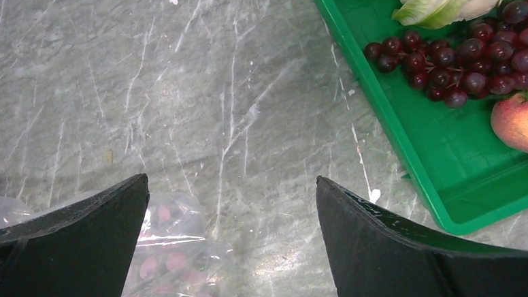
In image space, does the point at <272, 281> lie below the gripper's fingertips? yes
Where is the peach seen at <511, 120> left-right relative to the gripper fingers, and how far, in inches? right by 10.6 inches
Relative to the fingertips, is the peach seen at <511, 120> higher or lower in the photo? higher
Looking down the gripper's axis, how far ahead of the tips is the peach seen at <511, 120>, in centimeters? 12.2 centimeters
